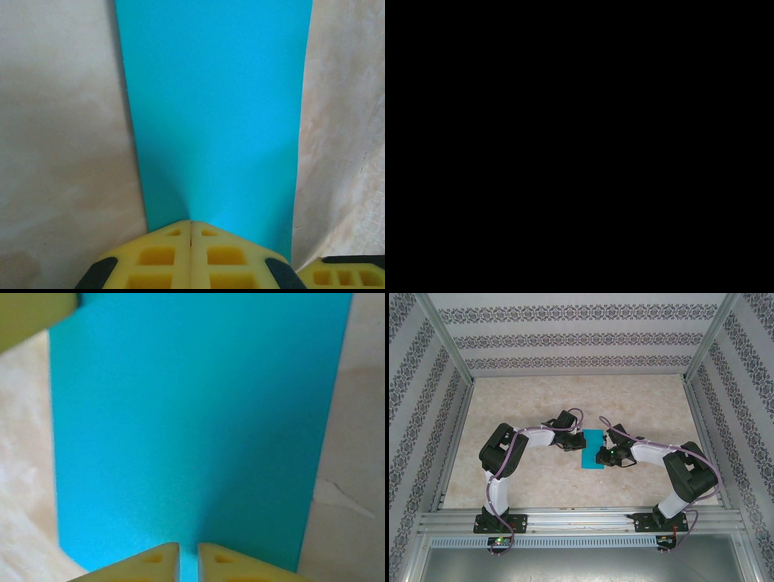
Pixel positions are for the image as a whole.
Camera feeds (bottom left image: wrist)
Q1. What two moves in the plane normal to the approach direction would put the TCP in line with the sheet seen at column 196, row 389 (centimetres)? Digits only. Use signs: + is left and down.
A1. (-0.2, -4.7)

